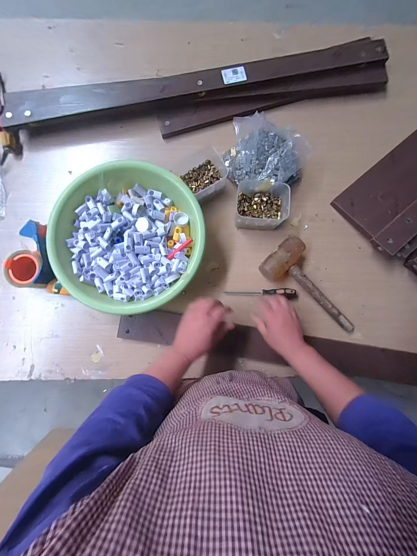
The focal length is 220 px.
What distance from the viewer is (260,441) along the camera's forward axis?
8.70 inches

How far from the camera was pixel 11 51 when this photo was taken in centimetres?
66.2

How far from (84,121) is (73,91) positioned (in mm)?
65

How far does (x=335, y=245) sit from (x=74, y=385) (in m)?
1.479

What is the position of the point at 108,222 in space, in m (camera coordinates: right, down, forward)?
(-0.238, -0.131, 0.527)

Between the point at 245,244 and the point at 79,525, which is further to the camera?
the point at 245,244

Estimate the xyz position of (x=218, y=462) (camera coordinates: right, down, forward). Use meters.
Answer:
(0.009, 0.163, 0.196)

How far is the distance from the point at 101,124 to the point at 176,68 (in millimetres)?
279

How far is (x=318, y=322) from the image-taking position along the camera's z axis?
0.585 m

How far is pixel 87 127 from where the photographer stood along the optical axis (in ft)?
2.074

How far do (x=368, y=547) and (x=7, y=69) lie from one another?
1174mm

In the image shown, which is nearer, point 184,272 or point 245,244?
point 184,272

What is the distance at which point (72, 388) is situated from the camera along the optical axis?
4.163 feet

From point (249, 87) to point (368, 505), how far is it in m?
0.834

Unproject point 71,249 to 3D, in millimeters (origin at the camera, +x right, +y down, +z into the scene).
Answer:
(-322, -68, 519)

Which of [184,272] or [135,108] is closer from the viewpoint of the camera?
[184,272]

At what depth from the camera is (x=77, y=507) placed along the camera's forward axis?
149mm

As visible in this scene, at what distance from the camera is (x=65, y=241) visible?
511mm

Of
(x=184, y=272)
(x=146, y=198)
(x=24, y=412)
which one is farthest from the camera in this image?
(x=24, y=412)

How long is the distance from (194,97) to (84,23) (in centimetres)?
46.5

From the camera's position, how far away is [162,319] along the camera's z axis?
0.565 metres

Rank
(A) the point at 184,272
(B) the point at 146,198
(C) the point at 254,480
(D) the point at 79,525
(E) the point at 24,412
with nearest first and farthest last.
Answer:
(D) the point at 79,525 < (C) the point at 254,480 < (A) the point at 184,272 < (B) the point at 146,198 < (E) the point at 24,412

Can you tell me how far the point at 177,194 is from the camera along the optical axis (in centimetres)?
54.3
